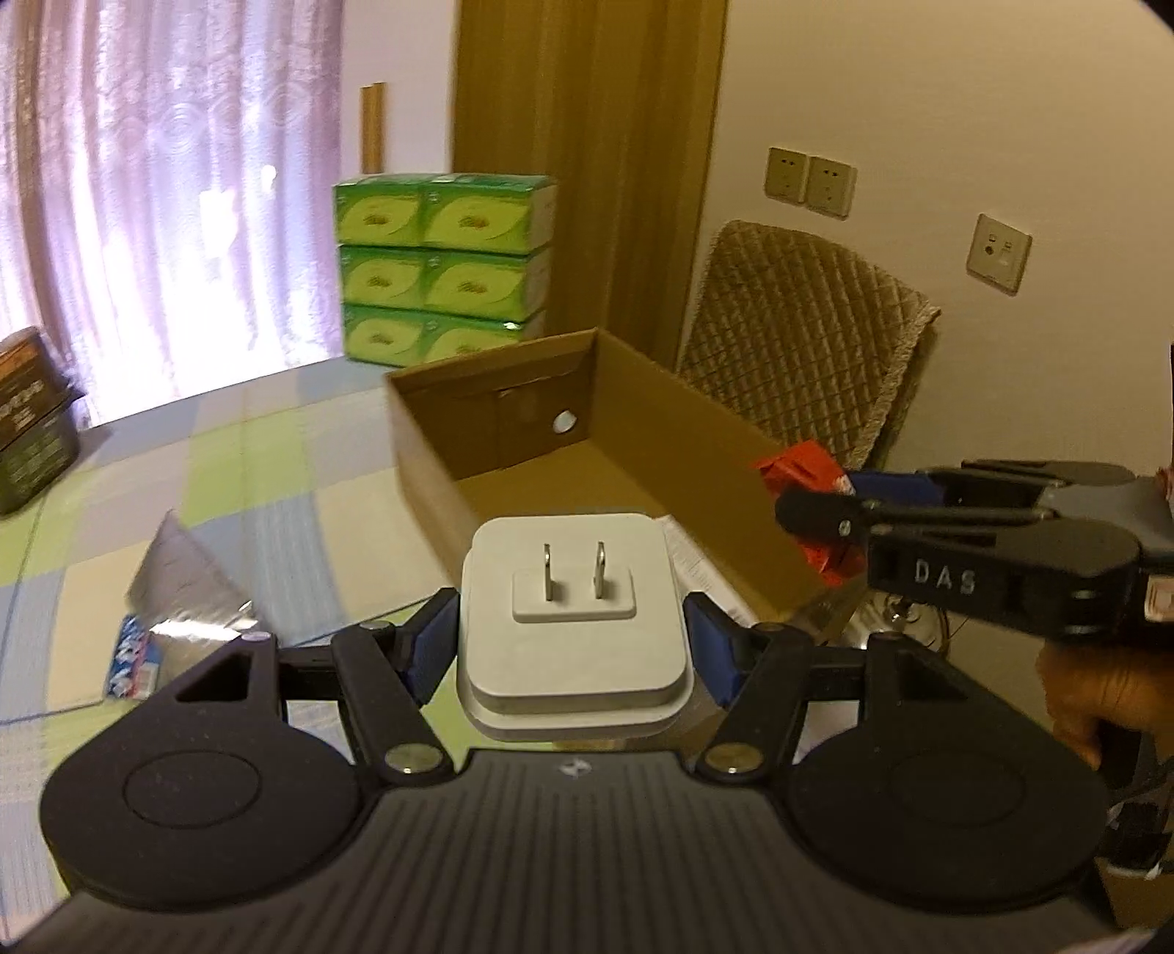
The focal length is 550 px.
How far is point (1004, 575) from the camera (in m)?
0.105
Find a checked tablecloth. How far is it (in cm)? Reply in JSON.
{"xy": [258, 469], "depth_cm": 50.6}
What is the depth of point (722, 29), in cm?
72.6
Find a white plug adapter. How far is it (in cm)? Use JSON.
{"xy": [572, 625], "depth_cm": 12.8}
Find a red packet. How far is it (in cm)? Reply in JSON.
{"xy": [803, 469], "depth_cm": 21.4}
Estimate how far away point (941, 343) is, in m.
0.652
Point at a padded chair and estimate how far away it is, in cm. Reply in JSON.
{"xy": [806, 337], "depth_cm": 78.0}
